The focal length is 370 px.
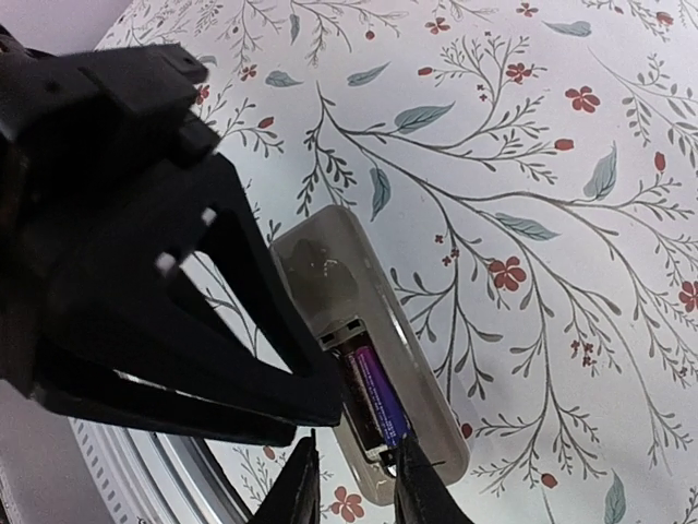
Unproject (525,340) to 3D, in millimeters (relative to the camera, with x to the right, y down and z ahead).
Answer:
(72, 33, 140)

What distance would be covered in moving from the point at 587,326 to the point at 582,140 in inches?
3.32

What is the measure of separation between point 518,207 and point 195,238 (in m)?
0.130

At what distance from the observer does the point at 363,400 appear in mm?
138

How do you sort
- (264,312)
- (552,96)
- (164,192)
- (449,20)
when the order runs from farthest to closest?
(449,20), (552,96), (264,312), (164,192)

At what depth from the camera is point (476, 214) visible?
0.518ft

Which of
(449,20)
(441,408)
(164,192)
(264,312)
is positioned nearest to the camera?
(164,192)

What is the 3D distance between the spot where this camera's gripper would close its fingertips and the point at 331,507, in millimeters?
95

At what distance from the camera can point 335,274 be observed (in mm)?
154

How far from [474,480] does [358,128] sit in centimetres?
18.1

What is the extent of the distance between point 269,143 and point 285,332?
0.495ft

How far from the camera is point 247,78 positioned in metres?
0.234

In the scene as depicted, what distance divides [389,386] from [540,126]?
135 millimetres

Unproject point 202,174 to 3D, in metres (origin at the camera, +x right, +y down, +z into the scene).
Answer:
(-0.035, -0.020, 0.082)

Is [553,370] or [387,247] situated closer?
[553,370]

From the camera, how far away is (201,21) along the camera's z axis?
28.3 cm

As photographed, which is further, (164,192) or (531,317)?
(531,317)

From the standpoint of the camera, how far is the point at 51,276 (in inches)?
1.61

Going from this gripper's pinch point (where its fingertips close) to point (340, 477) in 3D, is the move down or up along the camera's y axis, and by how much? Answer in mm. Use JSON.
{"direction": "down", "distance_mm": 52}

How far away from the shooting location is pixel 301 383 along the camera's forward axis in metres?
0.086

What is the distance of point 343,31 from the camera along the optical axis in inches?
8.25

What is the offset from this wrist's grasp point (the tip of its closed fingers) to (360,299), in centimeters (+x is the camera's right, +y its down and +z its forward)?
(0.3, -3.6, 5.4)

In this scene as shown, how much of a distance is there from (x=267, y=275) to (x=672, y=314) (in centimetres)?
16.0

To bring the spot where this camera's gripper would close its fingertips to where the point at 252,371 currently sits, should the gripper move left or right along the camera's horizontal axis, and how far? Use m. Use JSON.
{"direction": "left", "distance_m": 0.022}

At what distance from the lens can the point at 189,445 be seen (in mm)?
205

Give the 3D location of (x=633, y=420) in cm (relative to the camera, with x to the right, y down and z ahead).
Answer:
(11.8, 6.7, 11.4)

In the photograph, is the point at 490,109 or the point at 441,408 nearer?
the point at 441,408
